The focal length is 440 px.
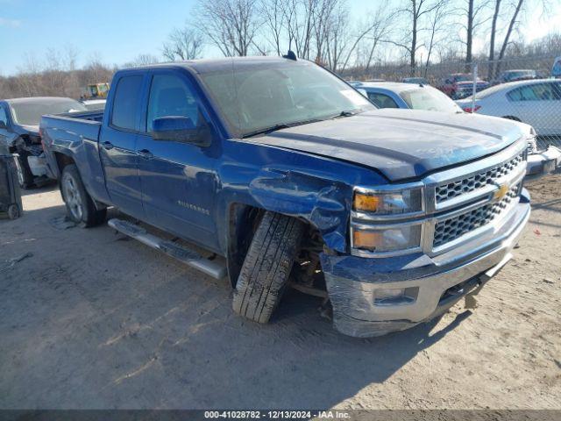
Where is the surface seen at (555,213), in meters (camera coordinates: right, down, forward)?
(3.36, 0.04, 5.37)

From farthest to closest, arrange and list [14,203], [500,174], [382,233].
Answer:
[14,203] → [500,174] → [382,233]

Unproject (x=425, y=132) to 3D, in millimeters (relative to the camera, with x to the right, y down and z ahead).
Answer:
(995, -538, 3010)

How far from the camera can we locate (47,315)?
3.76 metres

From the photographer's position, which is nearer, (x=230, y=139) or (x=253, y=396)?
(x=253, y=396)

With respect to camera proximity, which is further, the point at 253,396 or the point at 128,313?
the point at 128,313

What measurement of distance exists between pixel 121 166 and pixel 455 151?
321 cm

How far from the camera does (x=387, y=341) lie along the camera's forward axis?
3.07 meters

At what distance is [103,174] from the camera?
4855 millimetres

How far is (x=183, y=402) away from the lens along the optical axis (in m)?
2.62

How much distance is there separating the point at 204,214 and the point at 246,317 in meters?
0.86

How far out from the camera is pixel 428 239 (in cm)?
246

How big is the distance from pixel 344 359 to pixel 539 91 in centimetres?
893

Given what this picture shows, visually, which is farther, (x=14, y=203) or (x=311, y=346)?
(x=14, y=203)

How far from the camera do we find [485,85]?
15203 millimetres

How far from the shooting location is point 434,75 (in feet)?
48.6

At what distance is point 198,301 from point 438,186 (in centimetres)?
228

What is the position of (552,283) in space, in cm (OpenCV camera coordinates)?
(226, 61, 364)

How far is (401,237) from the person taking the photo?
7.98 ft

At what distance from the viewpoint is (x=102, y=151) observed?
4.74m

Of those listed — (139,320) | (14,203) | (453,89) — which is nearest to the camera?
(139,320)

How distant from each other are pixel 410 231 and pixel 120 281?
302cm

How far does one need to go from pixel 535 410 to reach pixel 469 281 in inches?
30.9
